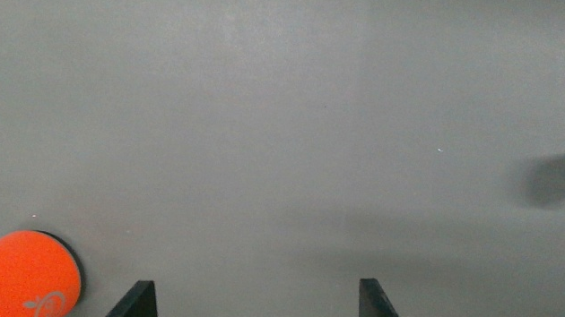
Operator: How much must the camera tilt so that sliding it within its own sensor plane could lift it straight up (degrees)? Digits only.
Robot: 81
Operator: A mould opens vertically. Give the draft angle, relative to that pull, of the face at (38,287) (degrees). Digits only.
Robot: 1
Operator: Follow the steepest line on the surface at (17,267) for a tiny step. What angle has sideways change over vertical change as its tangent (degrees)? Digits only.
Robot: 3
